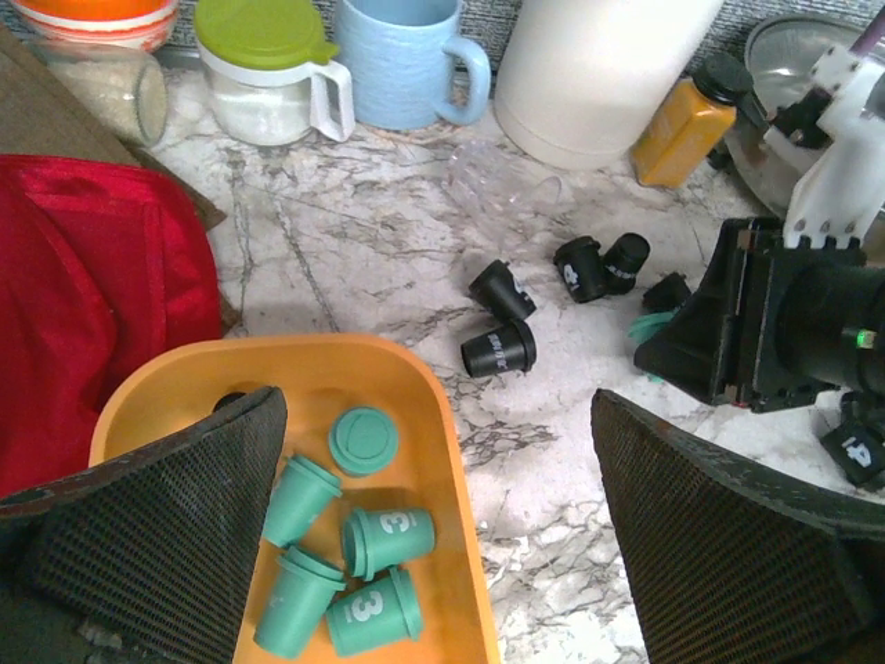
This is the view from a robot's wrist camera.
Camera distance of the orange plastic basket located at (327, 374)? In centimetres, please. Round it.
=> It's about 31 centimetres away.
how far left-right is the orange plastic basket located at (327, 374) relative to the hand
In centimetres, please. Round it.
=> That's 6 centimetres left.
